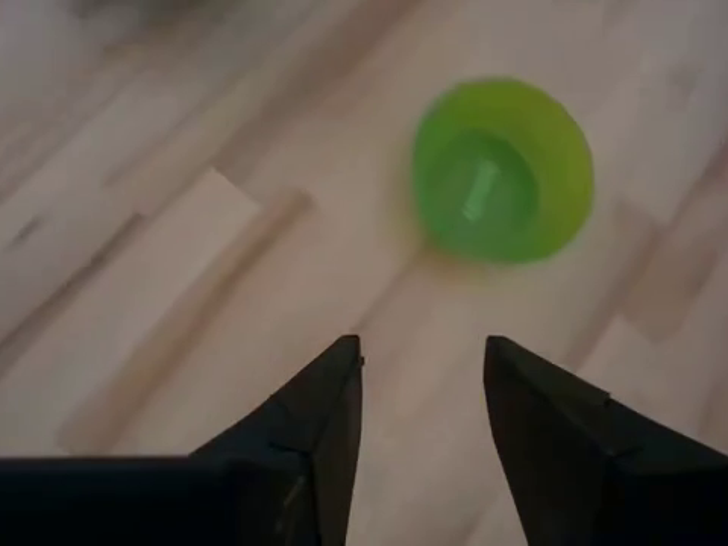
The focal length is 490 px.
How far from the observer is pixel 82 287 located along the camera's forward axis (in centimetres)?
28.9

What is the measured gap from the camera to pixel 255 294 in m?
0.302

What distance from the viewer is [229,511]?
0.037 meters

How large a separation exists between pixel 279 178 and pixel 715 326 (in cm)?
33.3

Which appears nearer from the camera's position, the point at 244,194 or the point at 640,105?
the point at 244,194

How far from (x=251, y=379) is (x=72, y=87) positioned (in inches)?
8.23

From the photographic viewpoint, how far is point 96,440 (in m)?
0.277

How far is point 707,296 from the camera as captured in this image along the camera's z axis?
0.355 m

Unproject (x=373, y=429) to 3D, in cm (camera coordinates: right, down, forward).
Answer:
(0.6, 9.6, 30.0)

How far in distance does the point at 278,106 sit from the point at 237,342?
0.503 feet

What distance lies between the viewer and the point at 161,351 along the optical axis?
11.39 inches

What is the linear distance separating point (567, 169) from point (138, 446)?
0.317m

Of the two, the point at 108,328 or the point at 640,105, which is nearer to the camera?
the point at 108,328

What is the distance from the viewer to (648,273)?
34.8cm

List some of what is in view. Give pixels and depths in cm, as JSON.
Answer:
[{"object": "green bowl", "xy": [505, 172], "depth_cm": 33.9}]

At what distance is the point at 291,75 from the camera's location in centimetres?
32.9

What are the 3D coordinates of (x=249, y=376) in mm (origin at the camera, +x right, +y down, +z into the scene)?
(-68, 62, 294)

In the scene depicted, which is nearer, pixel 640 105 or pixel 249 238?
pixel 249 238
